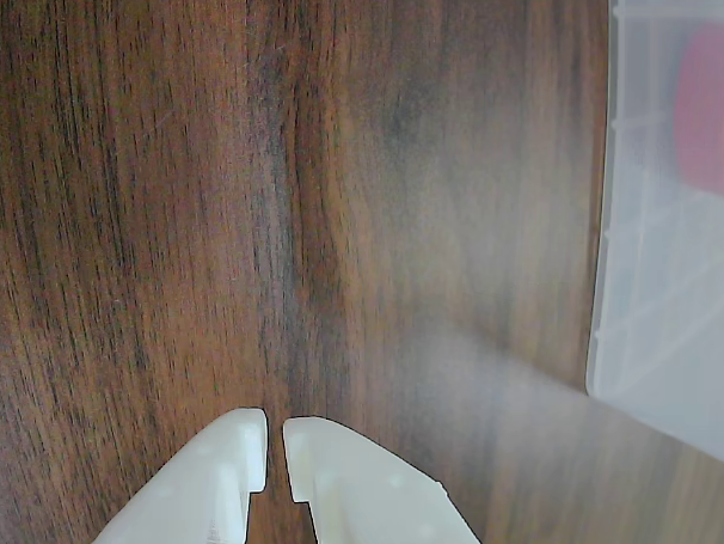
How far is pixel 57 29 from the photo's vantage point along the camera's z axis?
0.092m

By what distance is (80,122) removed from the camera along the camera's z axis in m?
0.100

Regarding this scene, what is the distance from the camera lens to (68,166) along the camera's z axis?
0.101 m

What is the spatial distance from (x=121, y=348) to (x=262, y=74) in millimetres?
126

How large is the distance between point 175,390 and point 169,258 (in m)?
0.060

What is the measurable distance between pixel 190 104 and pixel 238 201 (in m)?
0.039

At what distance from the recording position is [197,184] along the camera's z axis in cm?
11.6

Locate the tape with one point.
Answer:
(709, 109)

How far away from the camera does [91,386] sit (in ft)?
0.385

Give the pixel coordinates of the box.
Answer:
[646,330]

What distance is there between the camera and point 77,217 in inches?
4.12

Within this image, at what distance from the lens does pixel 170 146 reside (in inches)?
4.35

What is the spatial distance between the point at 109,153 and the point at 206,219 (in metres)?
0.039

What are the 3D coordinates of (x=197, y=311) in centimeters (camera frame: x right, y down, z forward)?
(-7.2, 1.7, 12.5)

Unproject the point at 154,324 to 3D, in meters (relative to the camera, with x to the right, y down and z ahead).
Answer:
(-0.087, 0.022, 0.121)

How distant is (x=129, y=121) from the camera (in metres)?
0.104
